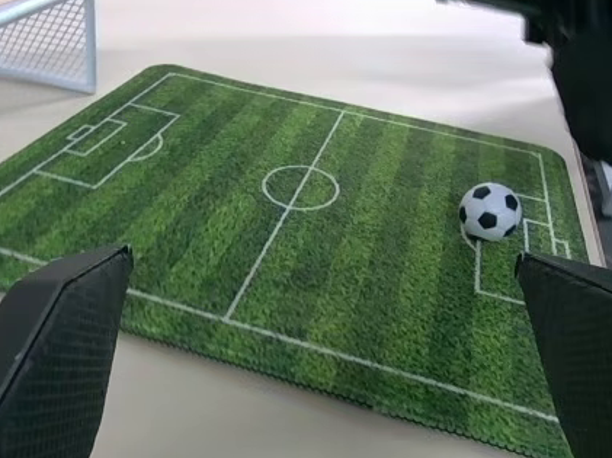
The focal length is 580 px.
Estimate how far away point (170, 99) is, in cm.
30.1
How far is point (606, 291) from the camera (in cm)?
7.7
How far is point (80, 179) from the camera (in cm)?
22.9
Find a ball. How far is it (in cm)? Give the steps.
Pixel: (490, 211)
Edges: (458, 211), (522, 211)
Size in pixels = 522 − 458 = 64 px
True size ≈ 2.4 cm
Depth = focal length × true size ÷ size in pixels = 580 × 2.4 ÷ 64 = 21.8 cm
